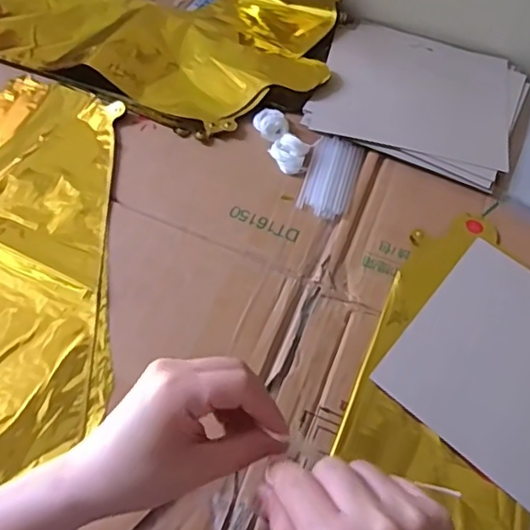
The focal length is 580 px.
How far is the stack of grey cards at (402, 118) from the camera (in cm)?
59.2
